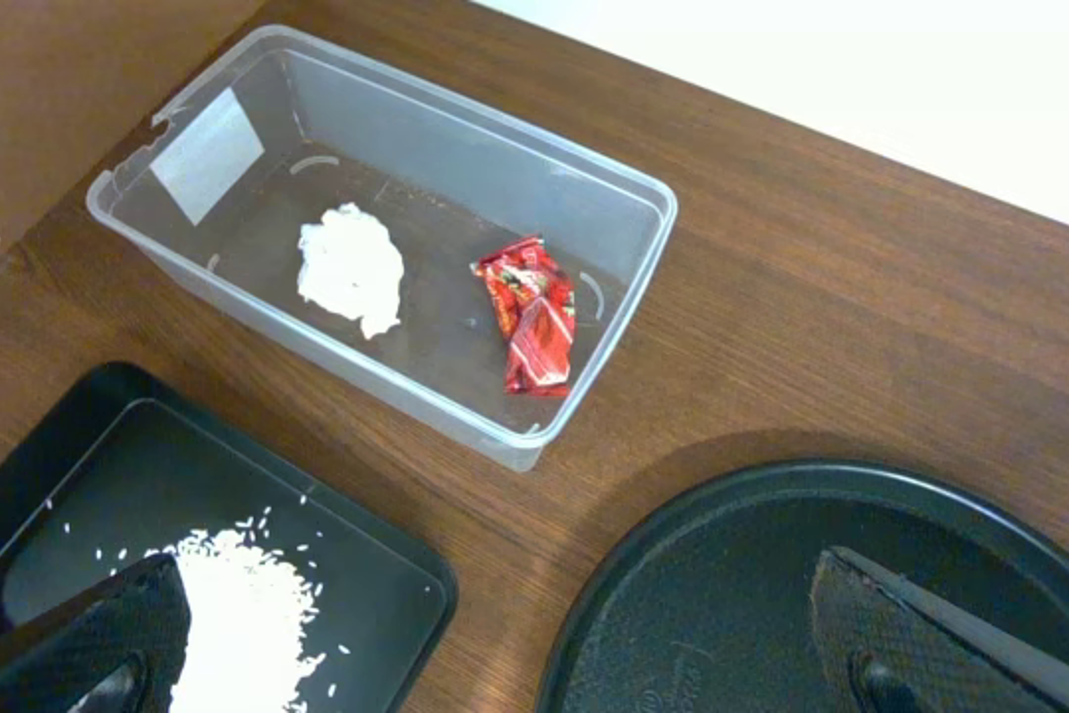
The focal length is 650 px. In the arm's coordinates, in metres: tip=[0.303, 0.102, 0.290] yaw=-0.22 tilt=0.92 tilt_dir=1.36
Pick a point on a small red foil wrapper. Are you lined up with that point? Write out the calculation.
Small red foil wrapper: pixel (527, 280)
Where the gripper would land, going straight down: (504, 651)
Gap right in the picture ~ 0.013 m
Gap up in the picture ~ 0.224 m
Picture right, in the arm's axes = (cos(yaw), sin(yaw)) = (cos(-0.22), sin(-0.22)) = (0.976, -0.218)
Picture up, in the arm's axes = (-sin(yaw), cos(yaw)) = (0.218, 0.976)
Move = gap right * picture right + gap up * picture up = 0.013 * (0.976, -0.218) + 0.224 * (0.218, 0.976) = (0.062, 0.216) m
Target = tip + move = (0.303, 0.102) + (0.062, 0.216) = (0.365, 0.318) m
Distance to move = sqrt(0.062**2 + 0.216**2) = 0.225 m
Lined up (within 0.02 m)? 0.225 >= 0.02, so no
